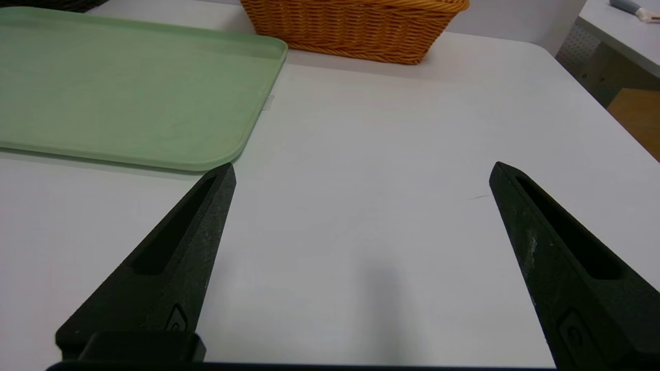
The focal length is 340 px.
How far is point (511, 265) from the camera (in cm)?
22.2
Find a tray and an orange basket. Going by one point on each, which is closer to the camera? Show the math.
Tray: at (128, 87), depth ≈ 33.7 cm
Orange basket: at (355, 28), depth ≈ 41.0 cm
Comparison: 33.7 < 41.0
Closer: tray
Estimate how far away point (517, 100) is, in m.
0.400
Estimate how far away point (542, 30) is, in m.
0.558
